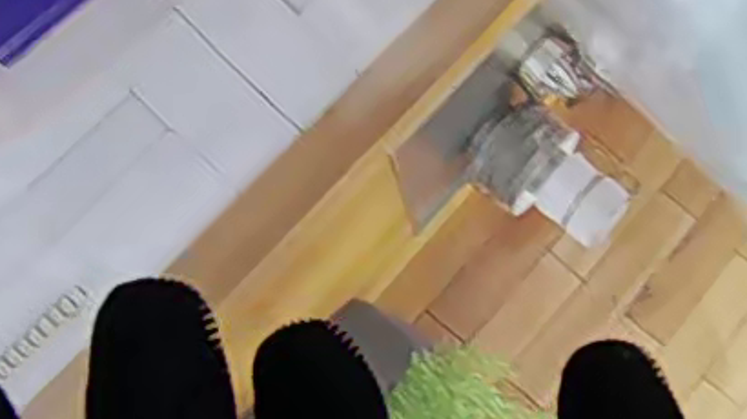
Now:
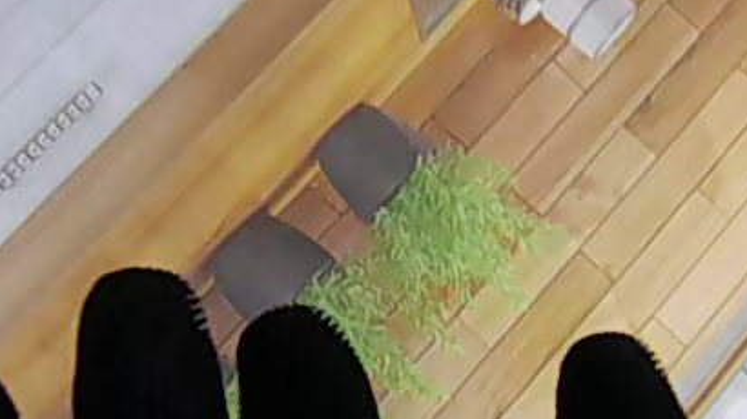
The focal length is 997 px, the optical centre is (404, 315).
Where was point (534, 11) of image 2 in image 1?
[528, 203]
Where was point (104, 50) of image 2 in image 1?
[91, 253]
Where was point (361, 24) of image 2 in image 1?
[353, 220]
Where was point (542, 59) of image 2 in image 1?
[537, 249]
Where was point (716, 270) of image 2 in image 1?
out of view
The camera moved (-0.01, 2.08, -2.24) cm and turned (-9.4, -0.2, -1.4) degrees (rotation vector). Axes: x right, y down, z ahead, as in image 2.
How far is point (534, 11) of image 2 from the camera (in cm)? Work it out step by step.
Same point in image 1: (528, 203)
Lens distortion: small
With the camera's turn undone = (528, 203) rotated by (9.4, 0.2, 1.4) degrees = (540, 36)
Disparity in y = 36 - 11 = 25 px
Pixels from centre = 36 - 315 = -279 px
Depth = (focal length * move down - pixels from centre * move ahead) / disparity = (997 * 2.08 - (-279) * (-2.24)) / 25 = (2073.76 - 624.96) / 25 = 1448.8 / 25 = 58.0 cm
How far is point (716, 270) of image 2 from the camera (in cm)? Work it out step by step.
Same point in image 1: out of view, so can't triangulate
Estimated depth: about 56.4 cm
